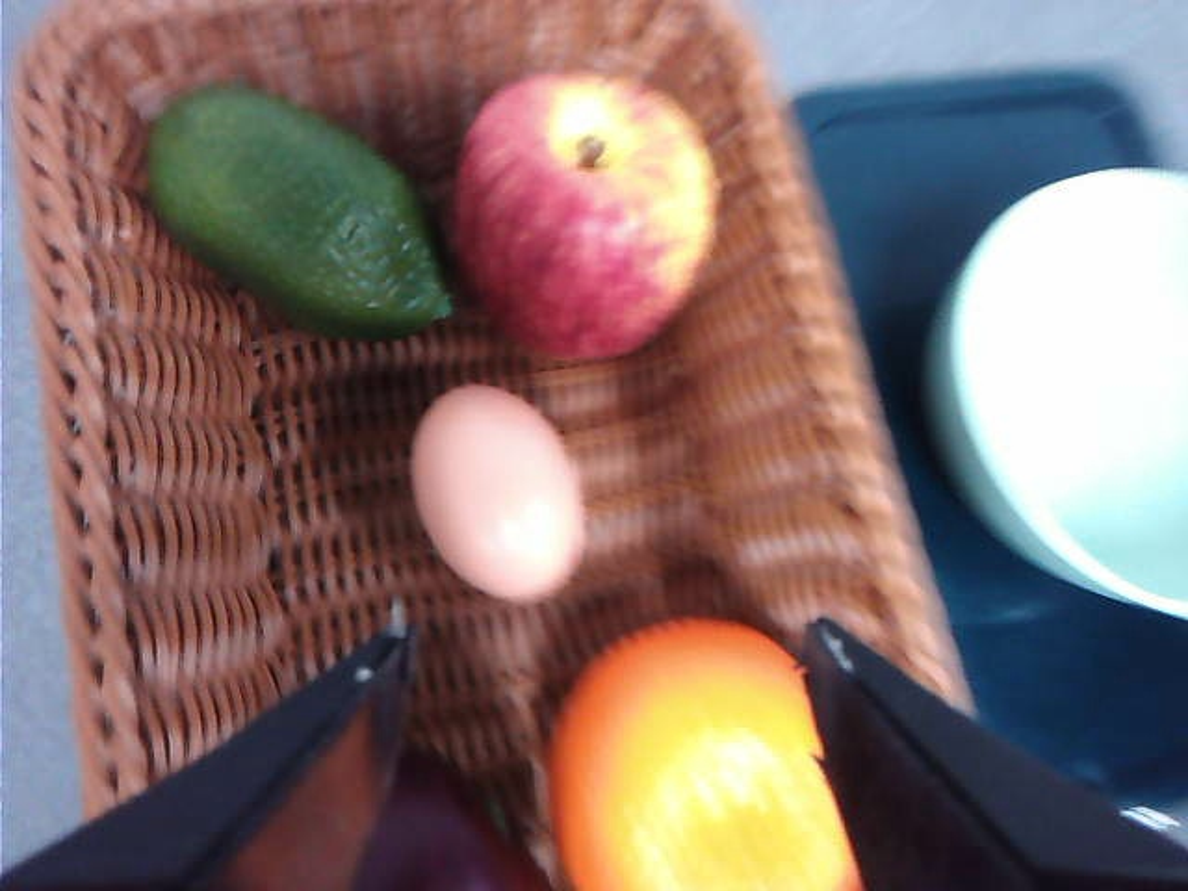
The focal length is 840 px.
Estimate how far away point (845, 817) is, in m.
0.11
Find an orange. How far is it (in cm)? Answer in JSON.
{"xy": [691, 787], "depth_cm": 18.9}
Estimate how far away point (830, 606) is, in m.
0.23
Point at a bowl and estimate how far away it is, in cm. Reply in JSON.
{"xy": [1058, 344], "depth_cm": 30.7}
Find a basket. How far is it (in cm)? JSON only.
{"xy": [242, 537], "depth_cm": 22.9}
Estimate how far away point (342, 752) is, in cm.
9.8
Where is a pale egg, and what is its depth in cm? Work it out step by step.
Location: (496, 487)
Edges: (447, 392), (547, 593)
Span in the image = √((547 − 447)² + (593 − 392)²) = 225 px
True span ≈ 6.0 cm
Distance = focal length × true span / span in the image = 840 × 6.0 / 225 = 22.4 cm
